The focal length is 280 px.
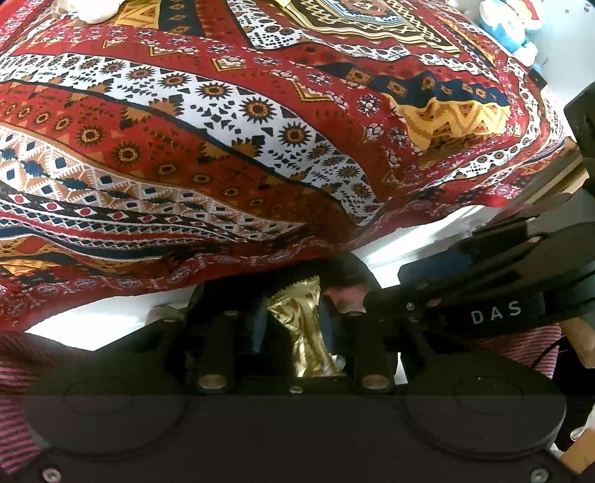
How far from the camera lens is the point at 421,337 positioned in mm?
78

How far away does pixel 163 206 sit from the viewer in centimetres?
15.1

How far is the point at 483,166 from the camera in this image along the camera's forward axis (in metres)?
0.260

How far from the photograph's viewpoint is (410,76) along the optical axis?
0.539 ft

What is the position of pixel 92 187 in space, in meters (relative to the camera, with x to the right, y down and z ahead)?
(-0.102, -0.024, 0.111)

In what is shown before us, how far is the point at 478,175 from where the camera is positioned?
27.3cm

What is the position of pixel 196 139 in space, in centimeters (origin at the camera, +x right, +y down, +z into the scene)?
(-4.6, -4.4, 11.8)

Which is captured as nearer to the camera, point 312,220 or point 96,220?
point 96,220

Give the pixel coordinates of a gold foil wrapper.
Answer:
(308,330)

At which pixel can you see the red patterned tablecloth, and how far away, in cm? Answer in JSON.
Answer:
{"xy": [260, 148], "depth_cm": 13.6}

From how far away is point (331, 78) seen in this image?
142 mm

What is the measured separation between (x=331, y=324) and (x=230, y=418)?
6.1cm

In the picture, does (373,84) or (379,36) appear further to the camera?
(379,36)

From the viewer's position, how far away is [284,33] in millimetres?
148

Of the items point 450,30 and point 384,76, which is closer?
point 384,76

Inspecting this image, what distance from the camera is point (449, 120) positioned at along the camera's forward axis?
16.7cm

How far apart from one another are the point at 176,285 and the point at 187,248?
2.64 inches

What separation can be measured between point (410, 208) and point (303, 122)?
26.3 centimetres

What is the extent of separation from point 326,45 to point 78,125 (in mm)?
154
